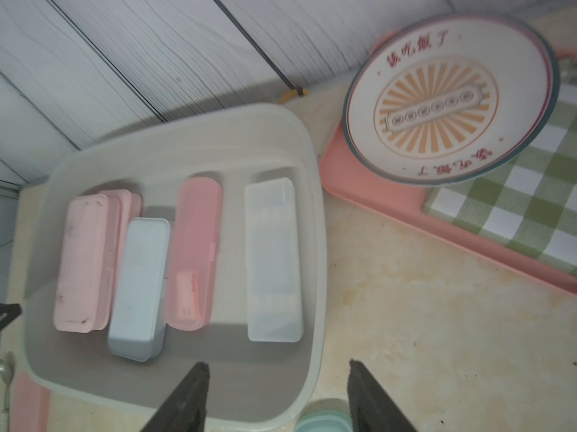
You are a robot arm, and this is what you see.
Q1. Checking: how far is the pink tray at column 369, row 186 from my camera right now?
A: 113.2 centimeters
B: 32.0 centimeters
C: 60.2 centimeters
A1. B

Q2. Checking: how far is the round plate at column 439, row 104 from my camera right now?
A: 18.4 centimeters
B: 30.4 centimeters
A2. B

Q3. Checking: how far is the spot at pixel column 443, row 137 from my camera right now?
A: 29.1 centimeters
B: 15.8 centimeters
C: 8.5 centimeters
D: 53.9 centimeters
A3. A

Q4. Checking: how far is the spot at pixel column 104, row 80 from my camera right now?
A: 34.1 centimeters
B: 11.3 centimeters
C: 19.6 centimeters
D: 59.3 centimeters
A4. A

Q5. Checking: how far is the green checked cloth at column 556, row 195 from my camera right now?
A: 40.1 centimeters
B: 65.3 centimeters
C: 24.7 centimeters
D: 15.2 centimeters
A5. C

